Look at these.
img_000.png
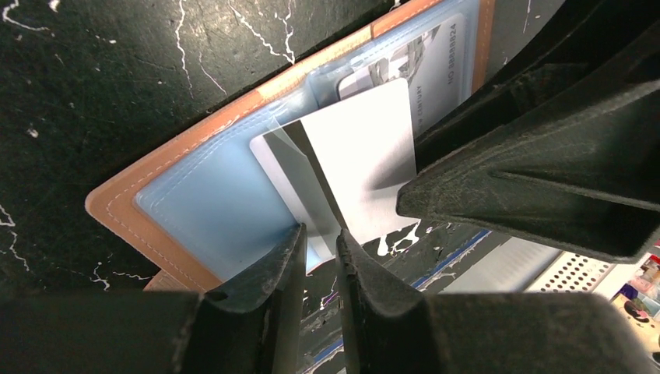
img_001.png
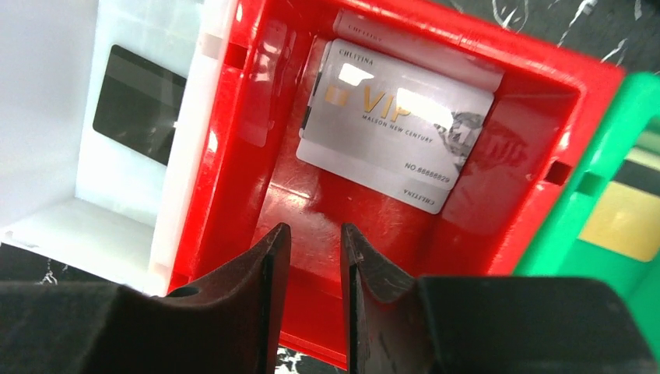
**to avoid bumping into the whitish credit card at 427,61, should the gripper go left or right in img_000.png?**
left

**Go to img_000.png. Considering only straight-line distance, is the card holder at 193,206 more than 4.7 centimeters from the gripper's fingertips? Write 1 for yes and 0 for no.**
1

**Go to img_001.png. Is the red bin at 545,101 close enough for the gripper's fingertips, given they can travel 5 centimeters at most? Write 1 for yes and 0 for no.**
0

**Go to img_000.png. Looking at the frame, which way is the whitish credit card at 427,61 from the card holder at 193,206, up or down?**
up

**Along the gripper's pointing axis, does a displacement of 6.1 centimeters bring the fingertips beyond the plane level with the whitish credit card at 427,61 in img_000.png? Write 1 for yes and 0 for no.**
1

